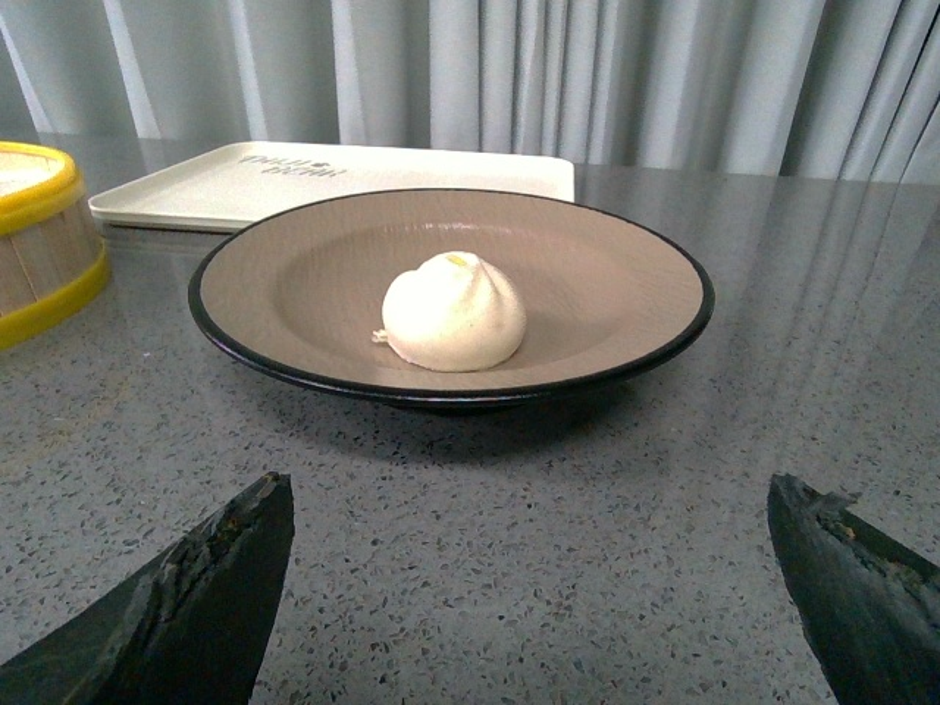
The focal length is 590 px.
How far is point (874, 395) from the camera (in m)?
0.26
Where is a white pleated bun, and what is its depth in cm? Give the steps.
Pixel: (453, 309)
Edges: (382, 312), (525, 312)
Size in pixels = 525 - 382 = 143 px
True size ~ 5.6 cm
Depth = focal length * true size / size in pixels = 590 * 5.6 / 143 = 23.1 cm
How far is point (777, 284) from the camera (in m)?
0.37
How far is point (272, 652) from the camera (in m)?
0.15
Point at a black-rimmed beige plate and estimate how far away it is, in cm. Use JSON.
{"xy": [617, 281], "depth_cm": 27.9}
